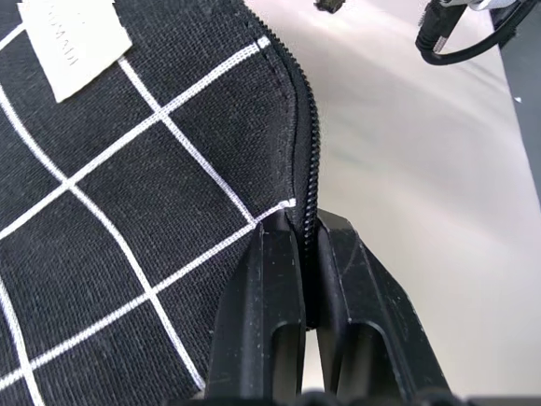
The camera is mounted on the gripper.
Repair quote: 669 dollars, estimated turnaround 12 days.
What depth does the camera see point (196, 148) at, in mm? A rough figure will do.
The range from the camera to point (196, 148) is 105 mm.
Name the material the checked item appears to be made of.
Woven fabric
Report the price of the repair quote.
669 dollars
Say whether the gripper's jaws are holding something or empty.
The jaws are closed on the zippered edge of the dark item.
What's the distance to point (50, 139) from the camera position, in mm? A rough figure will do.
The range from the camera to point (50, 139) is 114 mm.
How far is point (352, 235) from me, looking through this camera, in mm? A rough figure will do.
In camera coordinates, point (352, 235) has a depth of 76 mm.
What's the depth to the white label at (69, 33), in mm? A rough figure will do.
The white label at (69, 33) sits 120 mm from the camera.
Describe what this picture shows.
A black gripper pinches the zippered edge of a black cloth item with a white grid pattern, above a pale surface.
